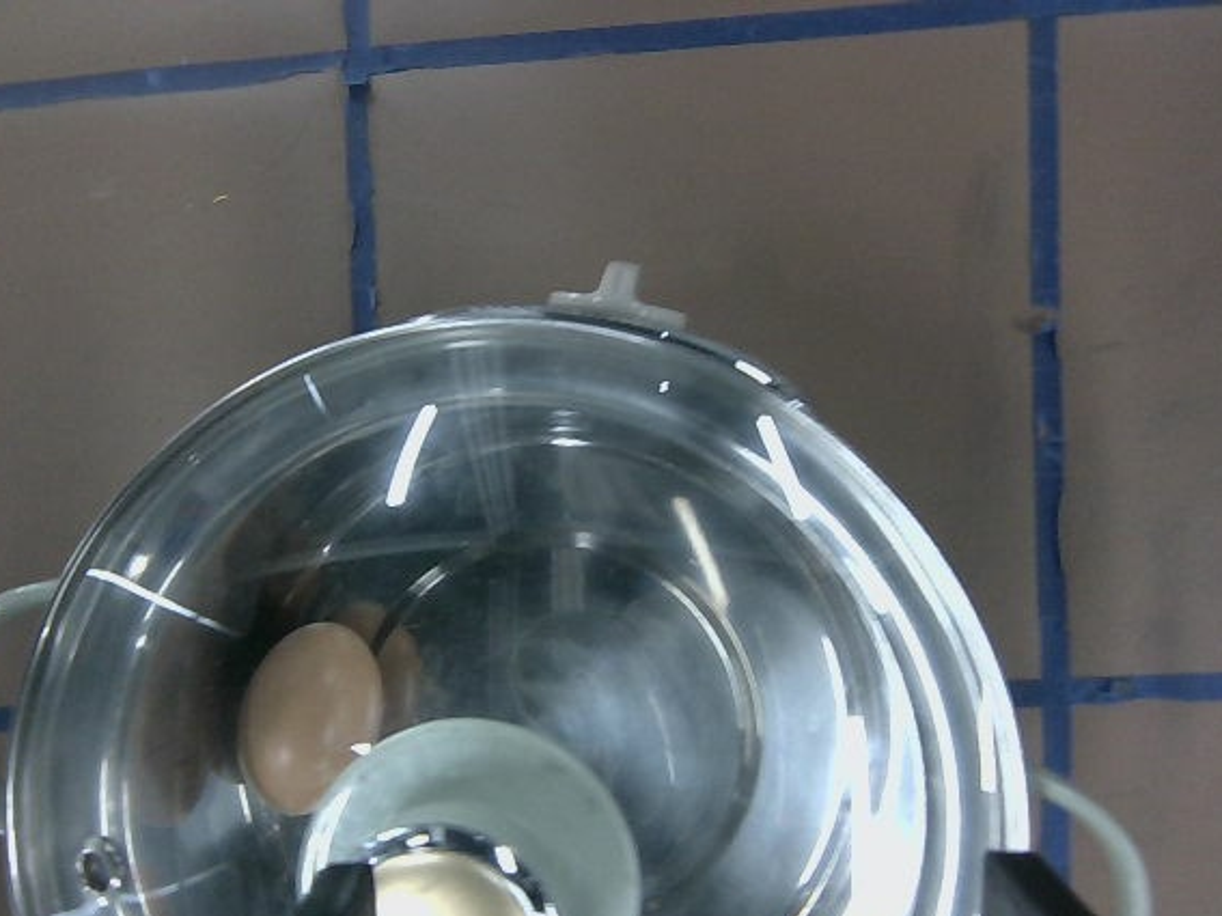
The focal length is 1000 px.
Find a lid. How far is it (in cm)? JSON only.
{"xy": [580, 529], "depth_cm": 31.3}
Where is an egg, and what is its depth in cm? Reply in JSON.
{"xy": [313, 701], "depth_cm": 29.8}
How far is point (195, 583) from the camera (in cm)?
26.0
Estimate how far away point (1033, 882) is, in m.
0.13
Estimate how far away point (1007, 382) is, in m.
0.34
